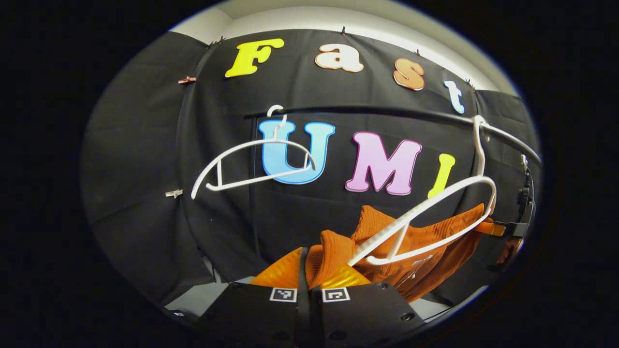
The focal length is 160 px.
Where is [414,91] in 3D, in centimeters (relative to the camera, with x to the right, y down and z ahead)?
(55.5, -51.3, 55.6)

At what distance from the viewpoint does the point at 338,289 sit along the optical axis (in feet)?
0.206

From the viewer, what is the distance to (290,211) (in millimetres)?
721

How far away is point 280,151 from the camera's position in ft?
2.137

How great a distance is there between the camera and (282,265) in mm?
97

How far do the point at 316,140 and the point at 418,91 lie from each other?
0.666 m

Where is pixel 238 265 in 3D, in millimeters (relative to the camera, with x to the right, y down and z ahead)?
(-536, 763, 894)

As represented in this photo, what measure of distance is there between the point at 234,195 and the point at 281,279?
0.748m

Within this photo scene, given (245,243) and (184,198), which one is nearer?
(184,198)

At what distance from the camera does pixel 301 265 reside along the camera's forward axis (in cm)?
9.6

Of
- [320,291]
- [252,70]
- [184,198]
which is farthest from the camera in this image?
[184,198]

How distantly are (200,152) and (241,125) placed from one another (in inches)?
11.15

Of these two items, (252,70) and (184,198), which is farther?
(184,198)

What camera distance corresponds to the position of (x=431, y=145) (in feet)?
1.999

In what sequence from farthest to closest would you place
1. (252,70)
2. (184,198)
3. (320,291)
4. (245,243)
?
(245,243)
(184,198)
(252,70)
(320,291)

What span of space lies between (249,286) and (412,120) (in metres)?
0.851

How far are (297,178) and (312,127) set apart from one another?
25.8 centimetres

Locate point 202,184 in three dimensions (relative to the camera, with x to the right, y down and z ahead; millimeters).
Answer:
(-590, 51, 702)

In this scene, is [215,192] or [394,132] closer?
[394,132]

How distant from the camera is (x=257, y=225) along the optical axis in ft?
2.473

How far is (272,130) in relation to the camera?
2.054 ft

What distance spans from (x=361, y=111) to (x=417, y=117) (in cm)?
9.0

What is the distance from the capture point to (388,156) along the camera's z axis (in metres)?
0.642
